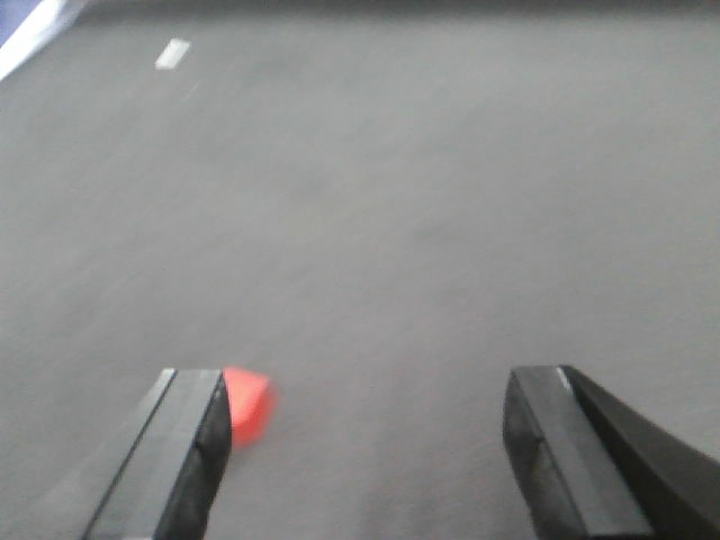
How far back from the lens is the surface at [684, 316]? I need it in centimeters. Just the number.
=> 41
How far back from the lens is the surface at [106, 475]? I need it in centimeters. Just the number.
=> 9
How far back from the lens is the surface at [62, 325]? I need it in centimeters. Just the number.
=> 48
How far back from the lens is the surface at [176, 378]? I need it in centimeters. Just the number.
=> 11
